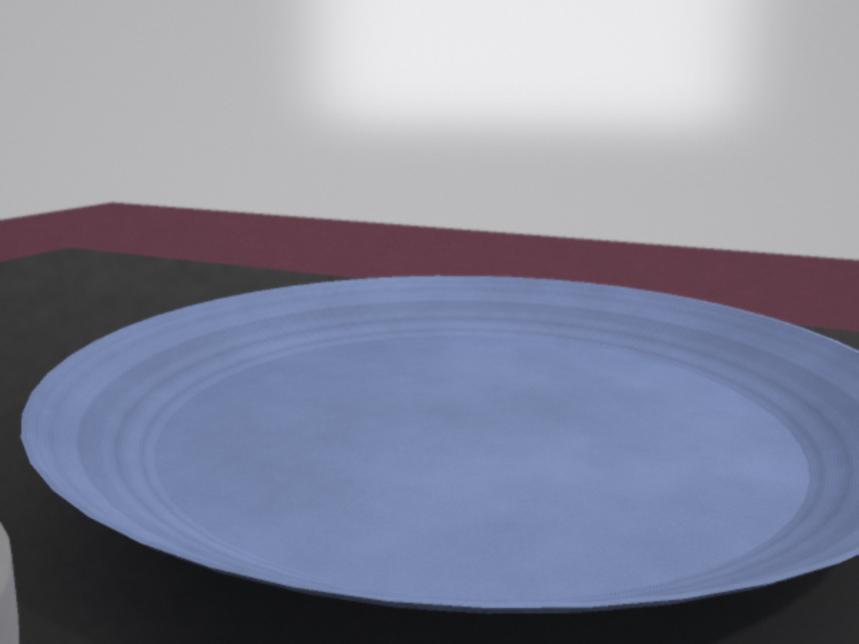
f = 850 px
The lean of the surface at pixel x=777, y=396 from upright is 62°.
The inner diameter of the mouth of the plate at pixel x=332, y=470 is 26.4cm.
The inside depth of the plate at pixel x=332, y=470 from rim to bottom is 2.0cm.
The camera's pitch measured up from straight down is 75°.
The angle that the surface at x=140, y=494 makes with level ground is 29°.
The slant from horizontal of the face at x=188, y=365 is 29°.
